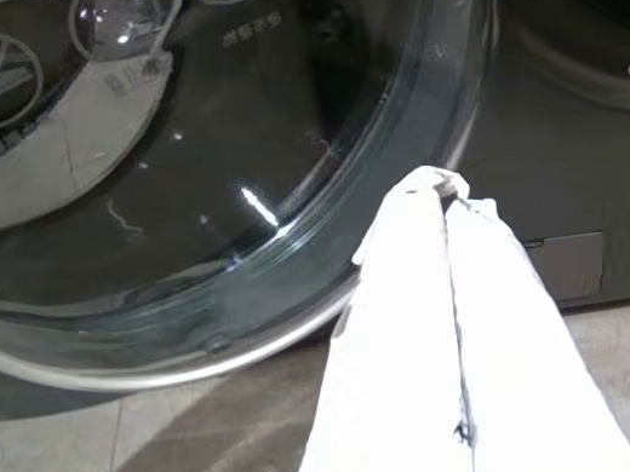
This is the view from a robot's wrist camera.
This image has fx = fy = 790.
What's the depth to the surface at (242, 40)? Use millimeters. 497
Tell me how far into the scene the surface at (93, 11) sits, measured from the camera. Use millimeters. 441
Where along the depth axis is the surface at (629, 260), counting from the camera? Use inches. 33
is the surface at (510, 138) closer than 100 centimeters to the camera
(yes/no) Yes.
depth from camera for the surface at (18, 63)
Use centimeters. 43
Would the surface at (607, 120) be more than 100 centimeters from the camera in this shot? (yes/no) No.
